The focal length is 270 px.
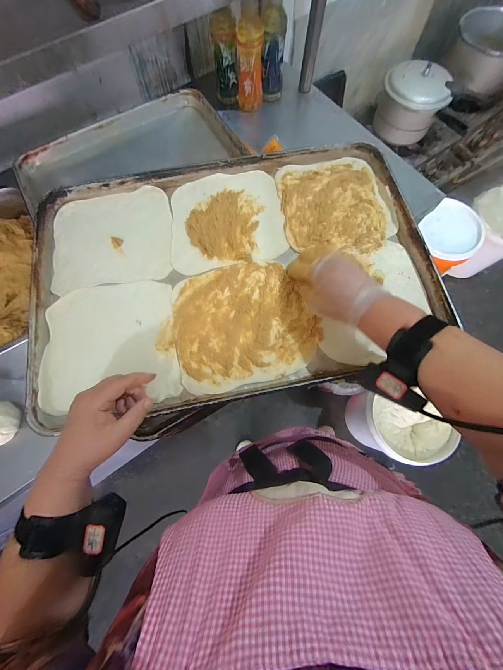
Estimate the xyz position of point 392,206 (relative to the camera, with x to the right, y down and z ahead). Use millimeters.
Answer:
(242, -221, 466)

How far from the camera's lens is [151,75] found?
81.3 centimetres

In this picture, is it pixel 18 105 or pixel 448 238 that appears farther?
pixel 448 238

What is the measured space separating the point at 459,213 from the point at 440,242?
0.188 meters

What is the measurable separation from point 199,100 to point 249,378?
1.963 feet

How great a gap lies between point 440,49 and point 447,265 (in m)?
1.185

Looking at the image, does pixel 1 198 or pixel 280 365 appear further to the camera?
pixel 1 198

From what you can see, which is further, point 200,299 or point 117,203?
point 117,203

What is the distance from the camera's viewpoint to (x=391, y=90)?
114.7cm

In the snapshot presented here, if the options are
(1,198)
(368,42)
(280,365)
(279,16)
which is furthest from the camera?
(368,42)

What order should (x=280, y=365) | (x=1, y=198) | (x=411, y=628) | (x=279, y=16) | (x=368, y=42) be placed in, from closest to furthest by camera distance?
(x=411, y=628) → (x=280, y=365) → (x=1, y=198) → (x=279, y=16) → (x=368, y=42)

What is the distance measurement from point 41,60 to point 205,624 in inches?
31.73

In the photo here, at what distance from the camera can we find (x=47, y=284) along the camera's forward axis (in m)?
0.423

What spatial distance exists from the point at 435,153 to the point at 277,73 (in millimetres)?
973

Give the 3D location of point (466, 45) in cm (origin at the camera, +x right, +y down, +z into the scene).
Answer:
(92.3, -124.9, 115.8)

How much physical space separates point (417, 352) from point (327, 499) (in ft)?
0.548

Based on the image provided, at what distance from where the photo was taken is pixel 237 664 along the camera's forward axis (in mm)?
159

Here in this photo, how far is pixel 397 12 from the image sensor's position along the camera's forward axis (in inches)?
44.19

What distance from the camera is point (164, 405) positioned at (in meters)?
0.384

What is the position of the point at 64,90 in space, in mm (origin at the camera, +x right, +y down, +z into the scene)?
(-520, -681, 738)

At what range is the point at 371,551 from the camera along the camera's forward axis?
20.8 centimetres

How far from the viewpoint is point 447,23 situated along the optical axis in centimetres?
131.2

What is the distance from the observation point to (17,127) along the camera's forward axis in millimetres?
743
